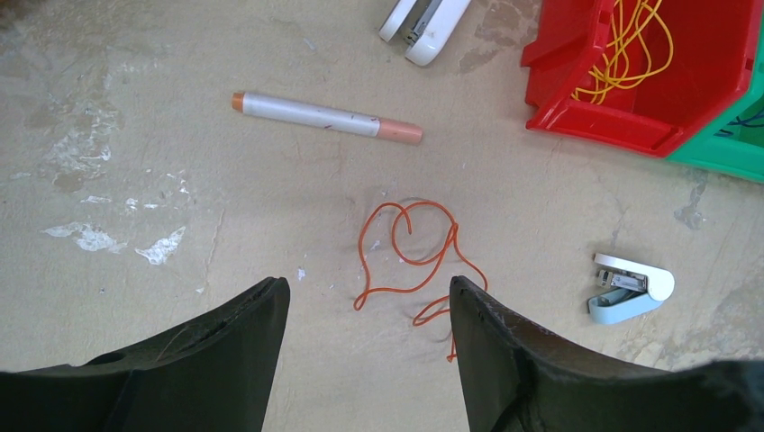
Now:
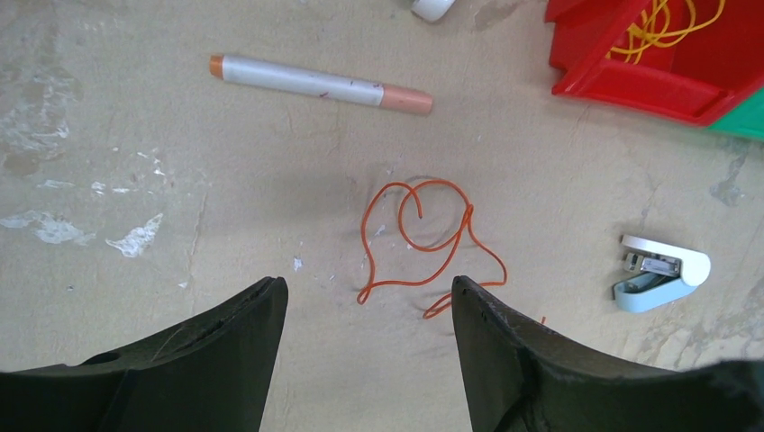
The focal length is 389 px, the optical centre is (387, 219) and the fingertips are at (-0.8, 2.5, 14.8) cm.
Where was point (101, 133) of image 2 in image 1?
[137, 157]
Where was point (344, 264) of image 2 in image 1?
[342, 274]
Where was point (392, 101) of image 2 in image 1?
[387, 133]
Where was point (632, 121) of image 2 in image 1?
[600, 152]
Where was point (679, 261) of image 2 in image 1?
[646, 277]
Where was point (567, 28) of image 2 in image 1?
[540, 71]
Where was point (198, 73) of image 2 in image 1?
[222, 107]
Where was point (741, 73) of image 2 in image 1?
[688, 113]
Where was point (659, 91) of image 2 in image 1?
[620, 127]
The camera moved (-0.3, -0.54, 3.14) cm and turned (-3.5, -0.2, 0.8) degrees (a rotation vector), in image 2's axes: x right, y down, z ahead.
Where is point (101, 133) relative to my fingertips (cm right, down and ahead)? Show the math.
Same point in image 1: (137, 157)
Lens distortion: small
Without the rotation = (137, 157) rotated by (3.5, 0.2, -0.8) degrees = (135, 136)
Parallax in x = 135 - 101 = 34 px
Pixels from centre = 135 - 387 = -252 px
Depth = (focal length × move right - pixels from centre × move ahead) / parallax = (389 × (-0.3) - (-252) × 3.14) / 34 = (-116.7 - (-791.28)) / 34 = 674.58 / 34 = 19.8 cm
Right of the camera ≈ -14.8 cm
Down from the camera ≈ -4.5 cm
From the fingertips = (right, down, depth) - fingertips = (-14.8, -4.5, 19.8) - (-0.8, 2.5, 14.8) = (-14.0, -7.0, 5.0) cm
Between the fingers? no
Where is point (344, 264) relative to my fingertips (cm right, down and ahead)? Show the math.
Same point in image 1: (342, 274)
Lens distortion: small, but there's too little parallax to triangulate reliably
Depth ≈ 24.1 cm
Right of the camera = (x - centre x) × depth / focal length = (344 - 387) × 24.1 / 389 = -2.7 cm
Down from the camera = (y - centre y) × depth / focal length = (264 - 219) × 24.1 / 389 = 2.8 cm
From the fingertips = (right, down, depth) - fingertips = (-2.7, 2.8, 24.1) - (-0.8, 2.5, 14.8) = (-1.9, 0.3, 9.3) cm
Between the fingers? no
